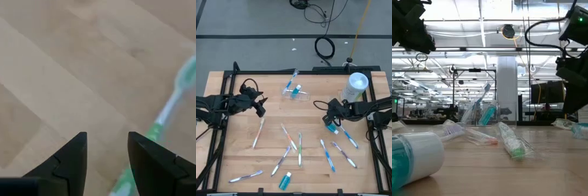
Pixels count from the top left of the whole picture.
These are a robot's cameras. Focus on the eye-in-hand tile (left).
1. What direction, left or right, puts the gripper in line with the green toothbrush near [171, 106]?
Right
2. How far forward along the gripper's pointing direction does the green toothbrush near [171, 106] sit relative to the gripper's fingertips?
52 mm
